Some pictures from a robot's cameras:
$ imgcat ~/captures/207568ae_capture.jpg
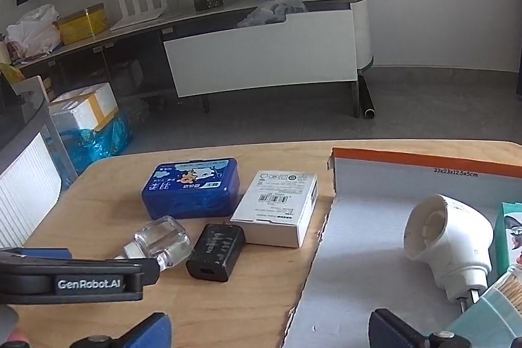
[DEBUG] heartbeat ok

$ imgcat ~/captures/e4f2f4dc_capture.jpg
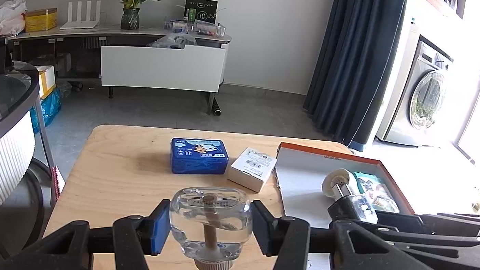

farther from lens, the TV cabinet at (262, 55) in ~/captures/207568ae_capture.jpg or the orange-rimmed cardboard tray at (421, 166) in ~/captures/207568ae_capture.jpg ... TV cabinet
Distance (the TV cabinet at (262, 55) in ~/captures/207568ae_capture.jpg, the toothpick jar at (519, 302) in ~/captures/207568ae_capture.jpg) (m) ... 1.076
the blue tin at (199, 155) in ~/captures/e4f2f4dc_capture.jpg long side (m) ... 0.088
